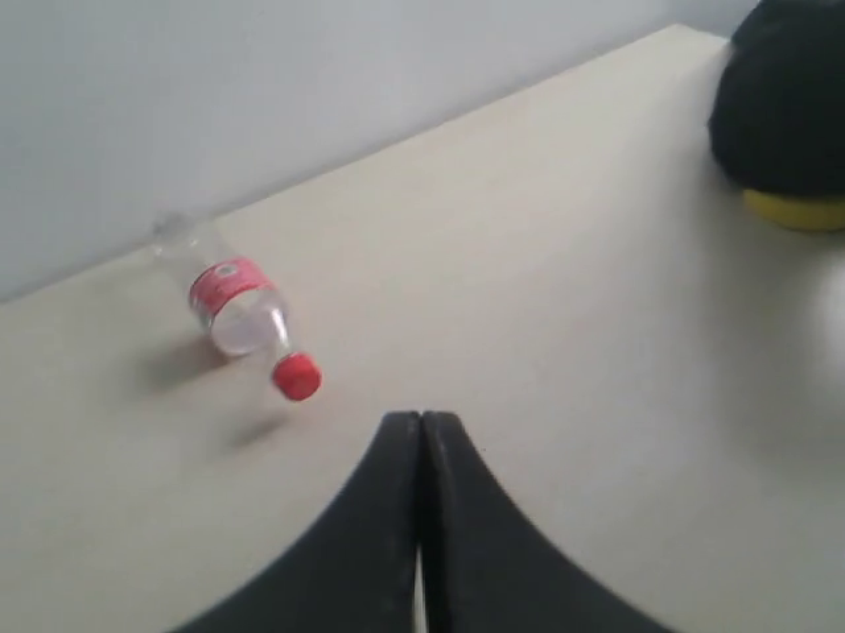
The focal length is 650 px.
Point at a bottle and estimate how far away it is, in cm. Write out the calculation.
Position in the image: (235, 303)
Opposite edges: (203, 328), (271, 283)
Apparent size = sqrt((271 - 203)^2 + (328 - 283)^2) = 82 px
Actual size: about 6.0 cm
Depth = focal length * actual size / apparent size = 650 * 6.0 / 82 = 47.6 cm
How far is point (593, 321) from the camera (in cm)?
51.9
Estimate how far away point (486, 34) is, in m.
0.779
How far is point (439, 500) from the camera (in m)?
0.088
